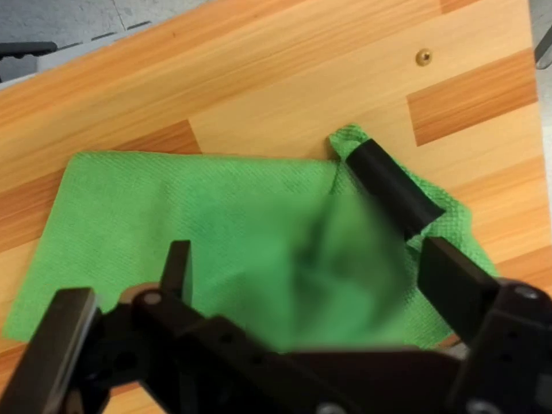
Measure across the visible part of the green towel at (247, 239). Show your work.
Actual size ≈ 22.4 cm
Edges: (38, 245), (470, 233)
Size in the image = √((470 − 38)² + (245 − 233)²) = 432 px
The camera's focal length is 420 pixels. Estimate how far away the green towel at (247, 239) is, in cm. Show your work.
Depth = focal length × actual size / size in the image = 420 × 22.4 / 432 = 21.8 cm
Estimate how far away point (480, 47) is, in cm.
21.3
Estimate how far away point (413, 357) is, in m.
0.094
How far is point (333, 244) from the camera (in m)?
0.223
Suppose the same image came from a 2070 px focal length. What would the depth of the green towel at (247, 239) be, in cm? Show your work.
Depth = focal length × actual size / size in the image = 2070 × 22.4 / 432 = 107.3 cm
